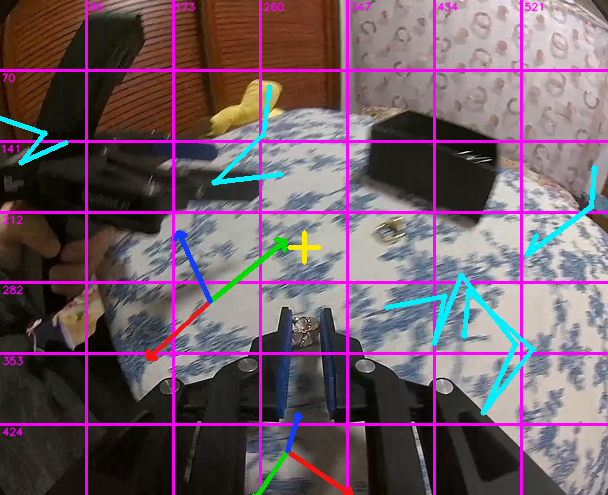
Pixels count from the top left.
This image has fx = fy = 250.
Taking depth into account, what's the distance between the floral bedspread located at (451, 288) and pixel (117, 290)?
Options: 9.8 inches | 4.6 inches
9.8 inches
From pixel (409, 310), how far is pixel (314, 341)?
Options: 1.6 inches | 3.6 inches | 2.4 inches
2.4 inches
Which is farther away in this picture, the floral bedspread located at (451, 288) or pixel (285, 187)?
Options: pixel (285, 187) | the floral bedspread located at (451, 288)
pixel (285, 187)
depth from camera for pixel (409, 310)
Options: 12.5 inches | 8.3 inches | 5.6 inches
5.6 inches
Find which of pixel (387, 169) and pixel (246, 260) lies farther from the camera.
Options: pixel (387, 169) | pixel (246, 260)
pixel (387, 169)
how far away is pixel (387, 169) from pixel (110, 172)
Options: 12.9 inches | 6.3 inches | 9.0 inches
9.0 inches
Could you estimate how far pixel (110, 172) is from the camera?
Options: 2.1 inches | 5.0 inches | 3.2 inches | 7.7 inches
3.2 inches
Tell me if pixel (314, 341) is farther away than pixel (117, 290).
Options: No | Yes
No
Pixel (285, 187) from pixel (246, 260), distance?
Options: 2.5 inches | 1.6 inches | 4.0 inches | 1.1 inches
4.0 inches
